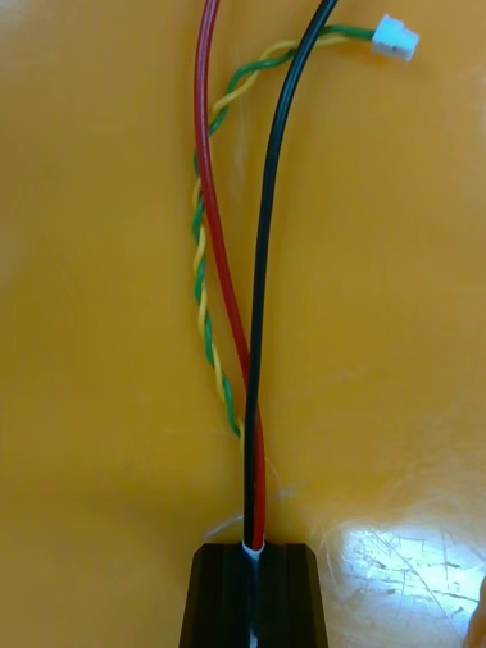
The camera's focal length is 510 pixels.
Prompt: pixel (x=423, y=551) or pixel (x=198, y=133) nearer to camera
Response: pixel (x=198, y=133)

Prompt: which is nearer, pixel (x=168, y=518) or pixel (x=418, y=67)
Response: pixel (x=418, y=67)

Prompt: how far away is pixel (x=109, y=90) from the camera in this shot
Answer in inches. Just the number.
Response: 3.0

